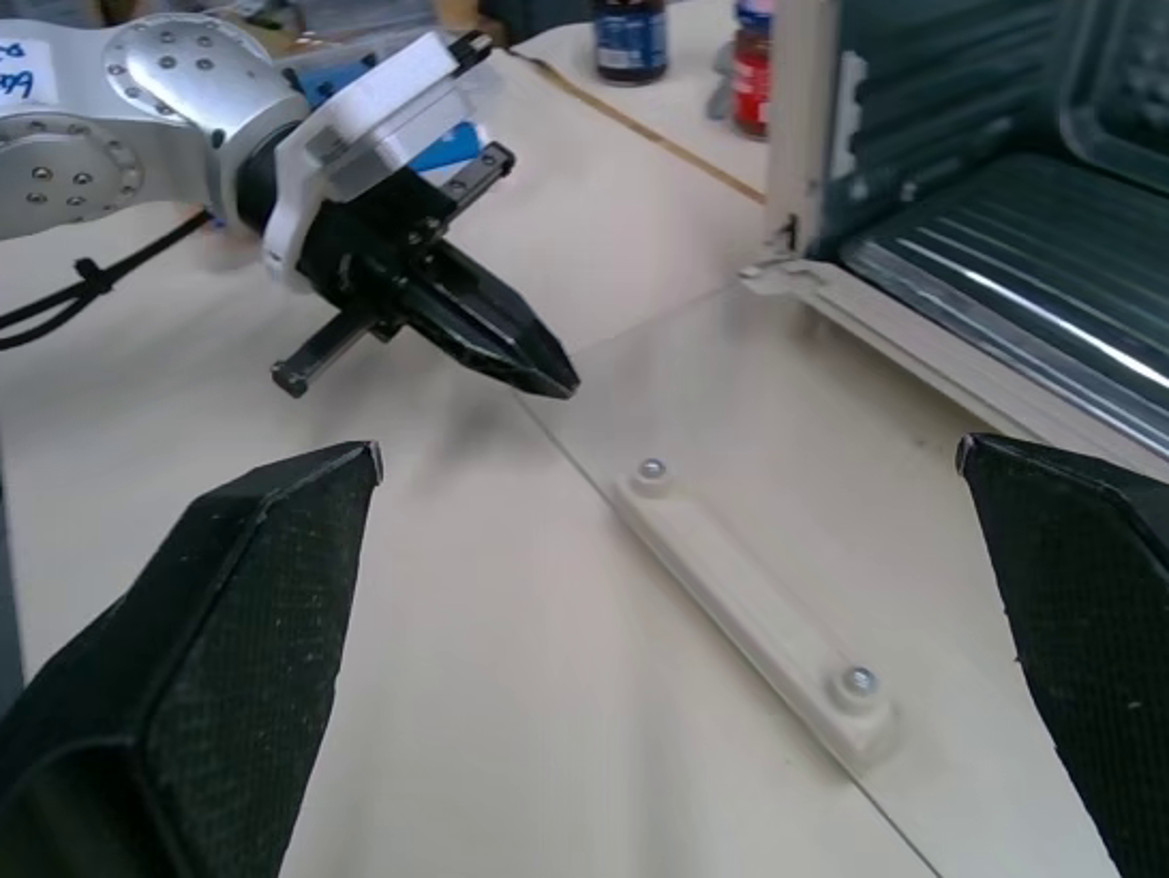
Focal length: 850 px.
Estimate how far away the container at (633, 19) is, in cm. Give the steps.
True size ≈ 5.1 cm
Opposite edges: (593, 21), (663, 19)
Apparent size = √((663 − 593)² + (21 − 19)²) = 70 px
Distance from the camera = focal length × true size ÷ apparent size = 850 × 5.1 ÷ 70 = 61.9 cm
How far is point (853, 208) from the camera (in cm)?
38.2
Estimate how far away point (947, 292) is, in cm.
35.0
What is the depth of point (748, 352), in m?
0.39
